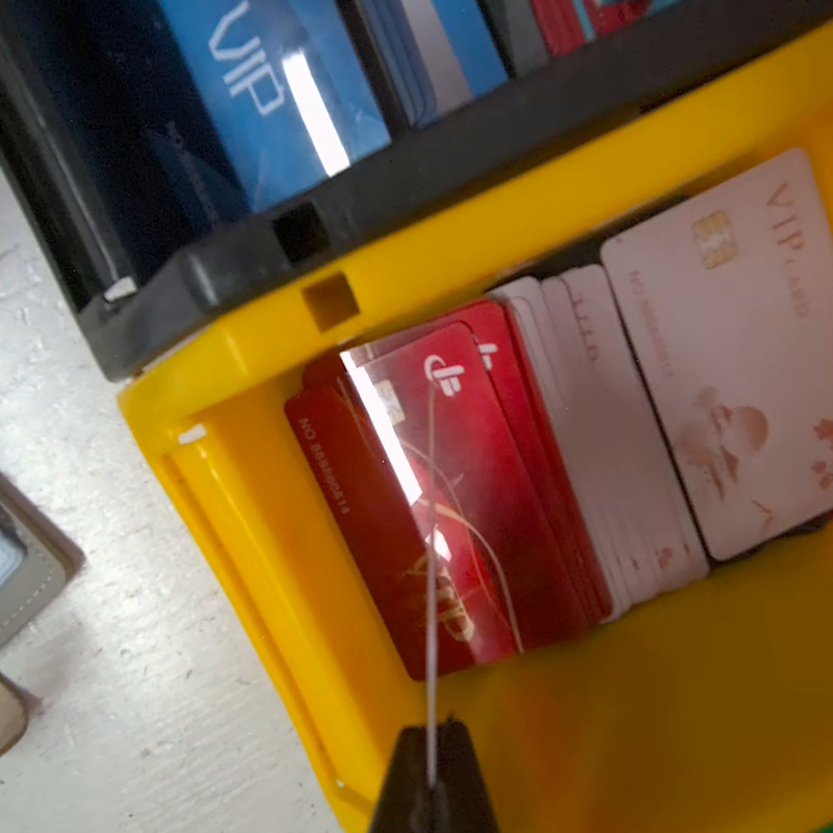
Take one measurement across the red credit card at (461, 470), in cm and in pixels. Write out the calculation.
Real span ≈ 8.6 cm
Opposite edges: (411, 340), (530, 647)
Apparent span = √((530 - 411)² + (647 - 340)²) = 329 px
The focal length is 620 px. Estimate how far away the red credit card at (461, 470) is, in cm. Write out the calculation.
Depth = focal length × real span / apparent span = 620 × 8.6 / 329 = 16.2 cm
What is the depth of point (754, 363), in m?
0.16
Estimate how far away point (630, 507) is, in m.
0.16
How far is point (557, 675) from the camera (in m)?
0.17
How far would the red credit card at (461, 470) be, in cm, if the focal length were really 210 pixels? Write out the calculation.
Depth = focal length × real span / apparent span = 210 × 8.6 / 329 = 5.5 cm
